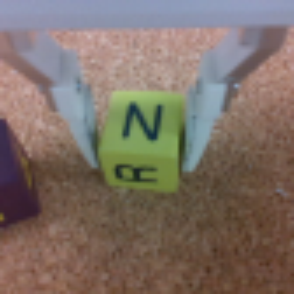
[request] I'm curious how wide the small yellow cube-shaped block at column 141, row 145 is. Give it in mm. Use a full sentence.
[reply] Edge to edge, the small yellow cube-shaped block at column 141, row 145 spans 34 mm.
[request] Taking depth into account, what's the distance between the dark purple block at column 19, row 201 and the small yellow cube-shaped block at column 141, row 145, in mm? Use a full sentence.
[reply] The direct distance between the dark purple block at column 19, row 201 and the small yellow cube-shaped block at column 141, row 145 works out to 58 mm.
